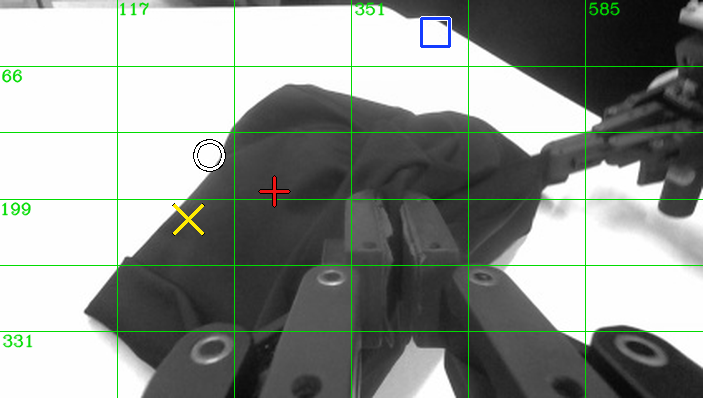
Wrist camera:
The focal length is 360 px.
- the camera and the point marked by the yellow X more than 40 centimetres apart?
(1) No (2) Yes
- 1
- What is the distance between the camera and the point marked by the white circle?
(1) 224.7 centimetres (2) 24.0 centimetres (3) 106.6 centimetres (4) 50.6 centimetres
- 2
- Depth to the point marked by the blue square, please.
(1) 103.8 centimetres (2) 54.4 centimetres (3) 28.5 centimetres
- 2
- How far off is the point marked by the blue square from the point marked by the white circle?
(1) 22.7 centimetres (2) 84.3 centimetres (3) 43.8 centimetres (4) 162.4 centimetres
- 3
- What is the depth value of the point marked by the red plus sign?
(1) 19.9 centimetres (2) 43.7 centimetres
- 1
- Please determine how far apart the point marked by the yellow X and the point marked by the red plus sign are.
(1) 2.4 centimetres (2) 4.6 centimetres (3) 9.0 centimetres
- 2
